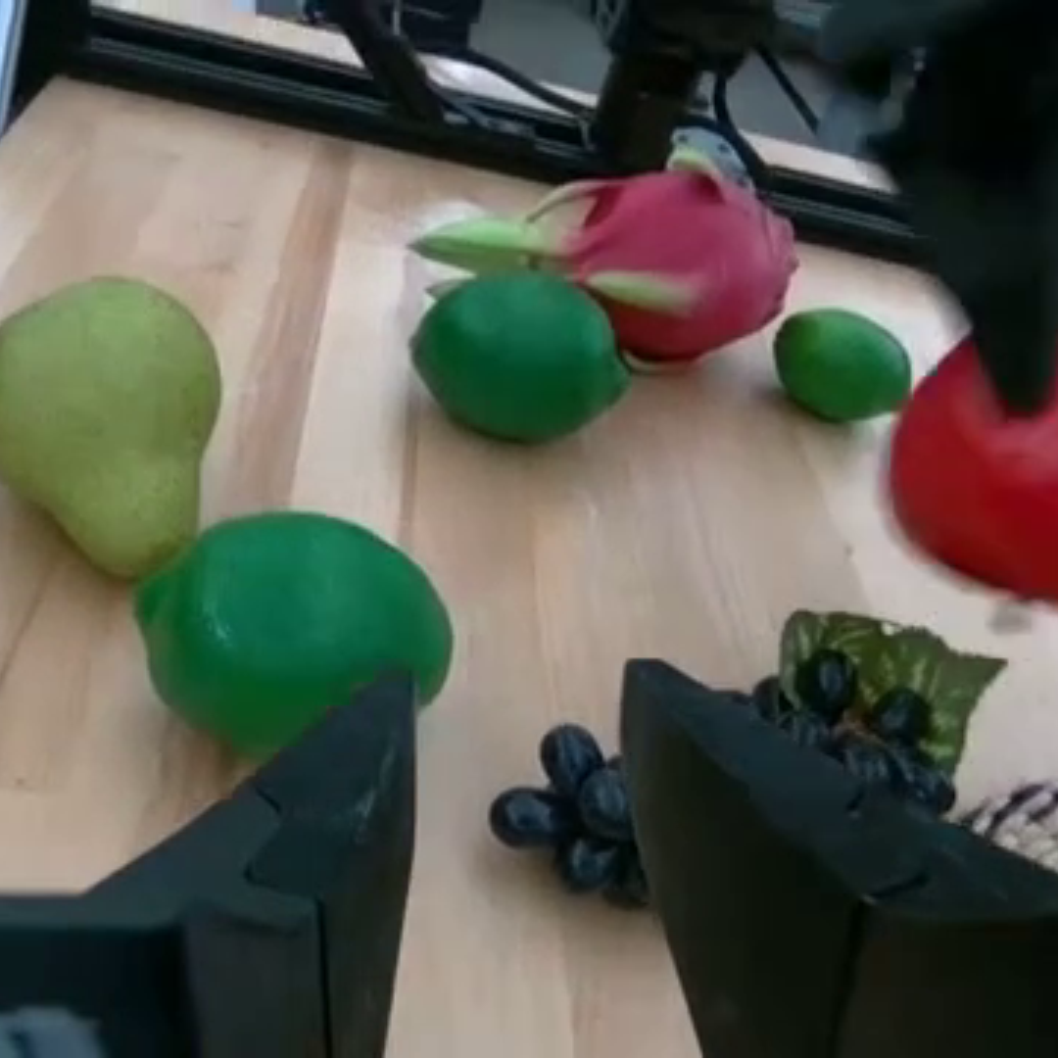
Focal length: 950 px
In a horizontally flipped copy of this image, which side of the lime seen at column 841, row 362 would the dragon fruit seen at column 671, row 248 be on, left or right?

right

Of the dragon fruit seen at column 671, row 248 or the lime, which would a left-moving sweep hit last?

the dragon fruit

